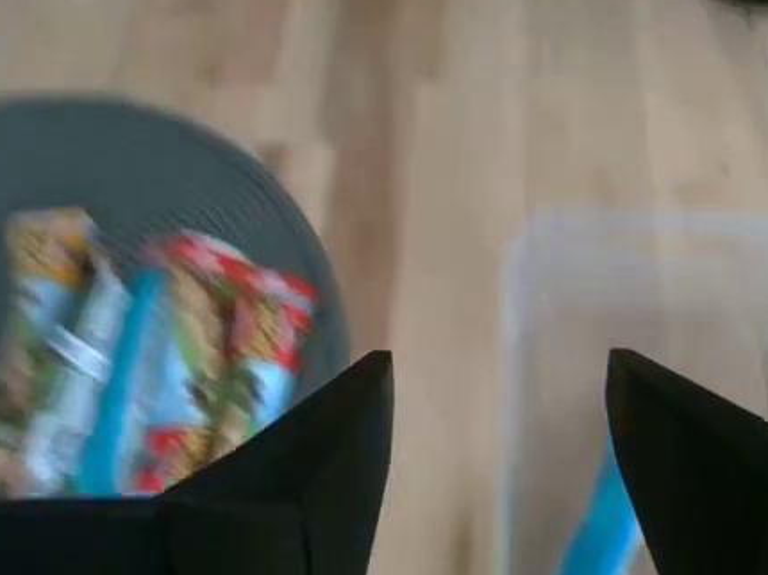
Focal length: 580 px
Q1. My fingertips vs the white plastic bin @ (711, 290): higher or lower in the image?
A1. Lower.

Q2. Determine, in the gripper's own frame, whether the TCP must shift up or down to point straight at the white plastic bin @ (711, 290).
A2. Down.

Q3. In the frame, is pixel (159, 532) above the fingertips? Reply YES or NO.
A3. NO.

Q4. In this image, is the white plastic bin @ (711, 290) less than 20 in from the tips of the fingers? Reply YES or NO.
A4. YES.

